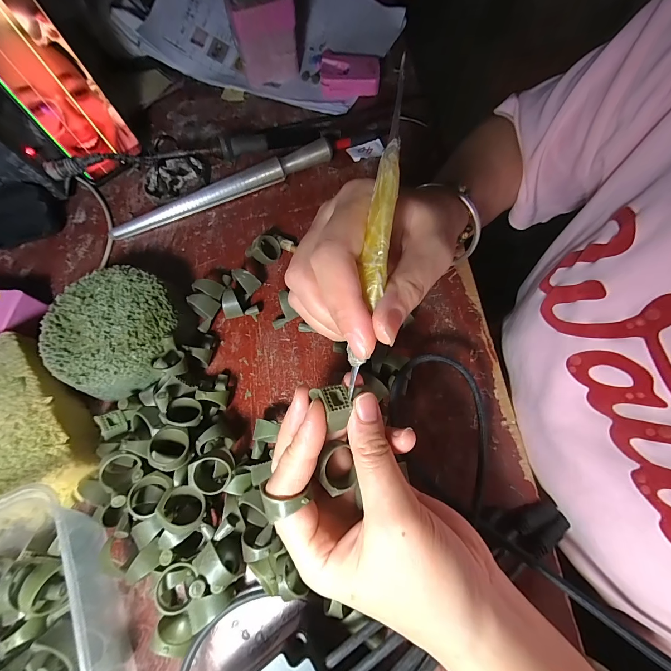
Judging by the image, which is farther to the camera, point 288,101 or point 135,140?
point 288,101

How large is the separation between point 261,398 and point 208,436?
5.0 centimetres

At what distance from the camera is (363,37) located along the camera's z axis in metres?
0.43

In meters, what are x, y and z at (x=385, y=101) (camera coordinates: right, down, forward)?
(0.062, -0.289, 0.388)

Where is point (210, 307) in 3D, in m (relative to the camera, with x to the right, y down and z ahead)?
(-0.108, -0.024, 0.272)

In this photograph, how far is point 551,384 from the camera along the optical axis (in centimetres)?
19.6

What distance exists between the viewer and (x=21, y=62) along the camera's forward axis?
277 mm

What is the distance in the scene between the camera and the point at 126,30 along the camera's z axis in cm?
39.4

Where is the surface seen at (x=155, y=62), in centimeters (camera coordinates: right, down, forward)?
(-23.6, -35.7, 41.1)

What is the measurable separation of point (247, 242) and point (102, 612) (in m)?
0.30

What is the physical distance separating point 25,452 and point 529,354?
0.35 metres

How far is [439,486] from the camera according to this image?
0.22 meters

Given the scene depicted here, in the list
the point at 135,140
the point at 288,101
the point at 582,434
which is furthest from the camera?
the point at 288,101

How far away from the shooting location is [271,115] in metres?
0.38

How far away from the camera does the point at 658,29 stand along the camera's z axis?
175mm

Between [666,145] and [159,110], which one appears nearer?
[666,145]

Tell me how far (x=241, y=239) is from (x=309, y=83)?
0.24 meters

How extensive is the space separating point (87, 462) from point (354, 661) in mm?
208

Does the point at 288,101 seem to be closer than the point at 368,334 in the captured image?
No

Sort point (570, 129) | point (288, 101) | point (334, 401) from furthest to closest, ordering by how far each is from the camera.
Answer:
point (288, 101) > point (570, 129) > point (334, 401)

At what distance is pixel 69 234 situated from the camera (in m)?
0.33

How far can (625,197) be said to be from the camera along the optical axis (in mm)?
189

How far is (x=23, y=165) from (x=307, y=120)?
0.29m
